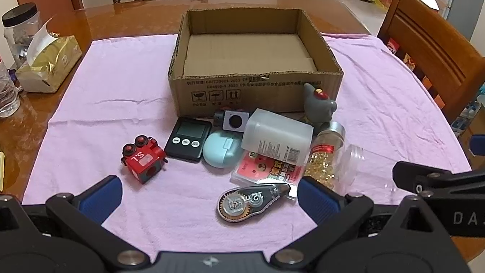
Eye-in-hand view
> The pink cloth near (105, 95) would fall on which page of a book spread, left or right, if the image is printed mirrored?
Right.
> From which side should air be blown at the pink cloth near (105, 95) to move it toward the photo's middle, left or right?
Left.
